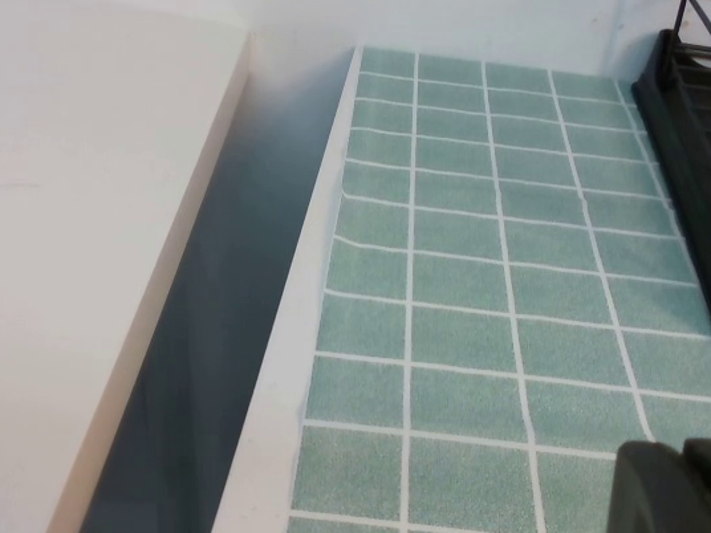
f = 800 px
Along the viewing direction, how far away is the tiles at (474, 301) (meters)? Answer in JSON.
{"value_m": 0.41}

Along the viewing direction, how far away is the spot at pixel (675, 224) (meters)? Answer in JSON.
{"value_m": 0.48}

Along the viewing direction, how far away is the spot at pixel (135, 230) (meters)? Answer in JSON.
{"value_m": 0.42}

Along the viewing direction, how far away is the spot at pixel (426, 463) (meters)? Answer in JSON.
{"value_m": 0.32}

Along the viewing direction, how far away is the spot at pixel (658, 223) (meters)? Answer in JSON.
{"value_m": 0.48}

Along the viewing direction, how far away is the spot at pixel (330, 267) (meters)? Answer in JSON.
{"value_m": 0.42}

